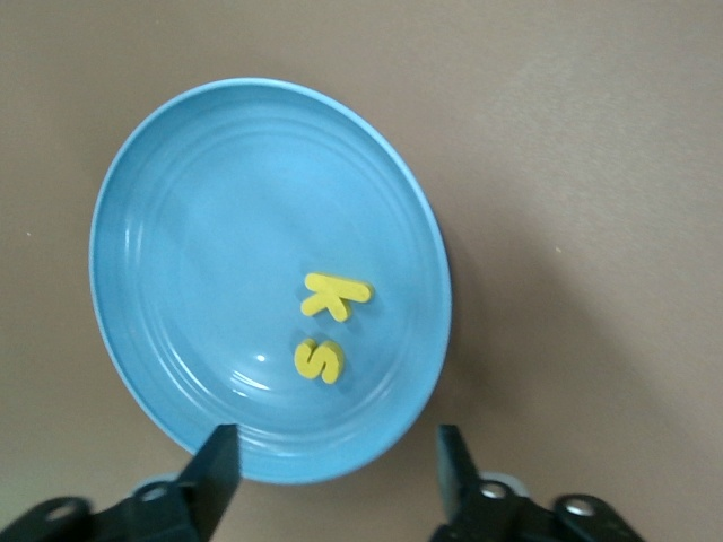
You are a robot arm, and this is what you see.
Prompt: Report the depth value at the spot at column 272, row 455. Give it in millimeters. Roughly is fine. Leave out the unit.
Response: 228

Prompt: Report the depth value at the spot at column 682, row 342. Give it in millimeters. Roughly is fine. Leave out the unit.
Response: 179

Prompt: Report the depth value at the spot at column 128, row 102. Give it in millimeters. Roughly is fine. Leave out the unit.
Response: 246

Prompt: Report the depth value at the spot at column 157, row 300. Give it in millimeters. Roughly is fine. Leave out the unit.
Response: 248

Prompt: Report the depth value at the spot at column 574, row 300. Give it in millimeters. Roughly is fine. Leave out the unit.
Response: 190

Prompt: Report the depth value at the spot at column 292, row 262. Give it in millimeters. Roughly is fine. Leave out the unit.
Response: 222

